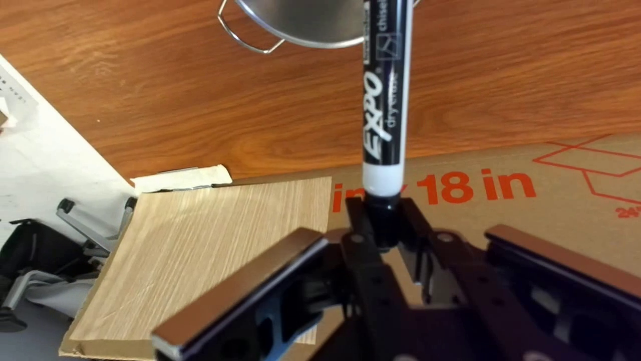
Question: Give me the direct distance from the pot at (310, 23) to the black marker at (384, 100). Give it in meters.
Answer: The pot at (310, 23) and the black marker at (384, 100) sit about 0.070 m from each other.

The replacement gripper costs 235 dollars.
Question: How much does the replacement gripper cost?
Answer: 235 dollars

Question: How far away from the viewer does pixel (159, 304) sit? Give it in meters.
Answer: From where the picture was taken, pixel (159, 304) is about 0.303 m away.

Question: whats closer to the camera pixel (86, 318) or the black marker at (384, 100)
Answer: Comparing pixel (86, 318) and the black marker at (384, 100), the smaller distance from the camera belongs to the black marker at (384, 100).

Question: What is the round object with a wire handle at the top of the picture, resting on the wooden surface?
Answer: A metal pot or bowl

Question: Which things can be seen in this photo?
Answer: A dry erase marker, a black gripper, a metal pot or bowl, printed cardboard, a light wood-grain board, a strip of tape and a wooden surface are in view.

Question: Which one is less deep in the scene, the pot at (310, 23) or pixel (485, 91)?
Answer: Weighing the pot at (310, 23) against pixel (485, 91) for camera distance, the nearer is the pot at (310, 23).

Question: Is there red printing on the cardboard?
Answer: Yes, the cardboard has red printing on it.

